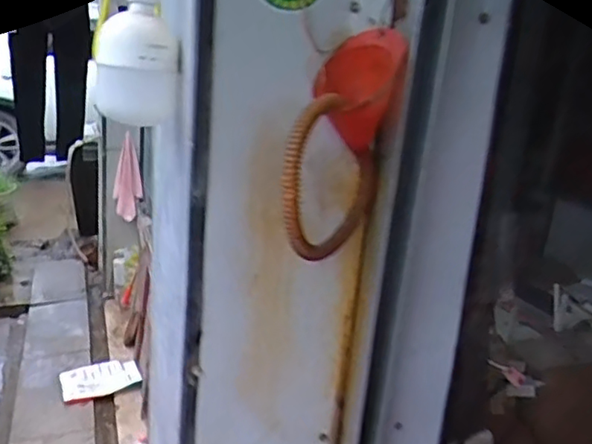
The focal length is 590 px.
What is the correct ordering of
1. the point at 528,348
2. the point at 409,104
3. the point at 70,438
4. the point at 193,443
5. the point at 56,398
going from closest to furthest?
1. the point at 409,104
2. the point at 193,443
3. the point at 528,348
4. the point at 70,438
5. the point at 56,398

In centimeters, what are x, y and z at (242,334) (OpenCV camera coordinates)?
(-6.9, 14.5, 75.2)

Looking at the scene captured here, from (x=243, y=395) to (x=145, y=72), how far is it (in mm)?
433

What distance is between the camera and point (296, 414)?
81.6cm

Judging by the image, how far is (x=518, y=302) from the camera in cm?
153.6

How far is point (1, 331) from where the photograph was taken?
2600 millimetres

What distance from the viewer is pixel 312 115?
60.4 cm

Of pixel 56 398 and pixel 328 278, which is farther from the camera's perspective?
pixel 56 398

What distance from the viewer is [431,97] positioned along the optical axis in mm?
674

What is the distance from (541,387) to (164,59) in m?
0.98

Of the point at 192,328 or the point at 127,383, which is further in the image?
the point at 127,383

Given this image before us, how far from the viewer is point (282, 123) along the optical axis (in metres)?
0.68

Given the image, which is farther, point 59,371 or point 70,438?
point 59,371

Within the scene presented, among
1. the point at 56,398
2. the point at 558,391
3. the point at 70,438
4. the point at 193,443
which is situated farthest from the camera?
the point at 56,398

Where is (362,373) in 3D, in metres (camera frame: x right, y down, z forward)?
(0.090, 0.207, 0.801)

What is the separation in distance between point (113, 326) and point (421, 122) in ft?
7.53

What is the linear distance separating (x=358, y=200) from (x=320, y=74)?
16.3cm

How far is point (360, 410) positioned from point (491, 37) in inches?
20.66

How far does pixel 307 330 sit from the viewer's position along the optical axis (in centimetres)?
77.9

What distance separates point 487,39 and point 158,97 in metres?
0.42

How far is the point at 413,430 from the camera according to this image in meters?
0.89

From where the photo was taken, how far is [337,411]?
0.83m

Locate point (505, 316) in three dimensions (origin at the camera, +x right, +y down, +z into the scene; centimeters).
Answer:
(53.0, 23.9, 148.6)
